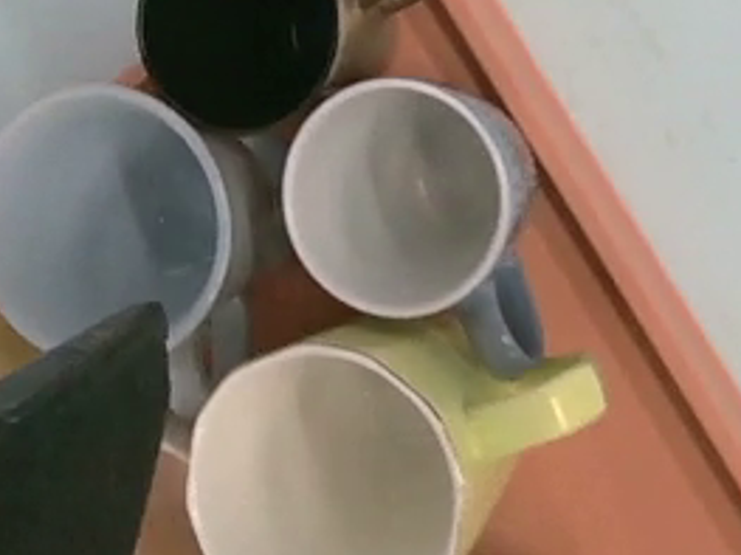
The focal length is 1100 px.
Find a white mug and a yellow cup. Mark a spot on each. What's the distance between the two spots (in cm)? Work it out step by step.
White mug: pixel (407, 190), depth: about 36.2 cm
Yellow cup: pixel (356, 454), depth: about 31.3 cm
Offset in the image plane: about 7.6 cm
Depth offset = 36.2 - 31.3 = 4.9 cm
Straight-line distance = sqrt(offset in the image plane^2 + depth offset^2) = sqrt(7.6^2 + 4.9^2) = 9.0 cm
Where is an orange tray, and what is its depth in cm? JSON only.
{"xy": [669, 505], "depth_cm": 39.2}
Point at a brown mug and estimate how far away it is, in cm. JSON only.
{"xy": [257, 18], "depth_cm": 37.8}
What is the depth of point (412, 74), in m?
0.404
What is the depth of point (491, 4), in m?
0.399
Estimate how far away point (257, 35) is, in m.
0.380
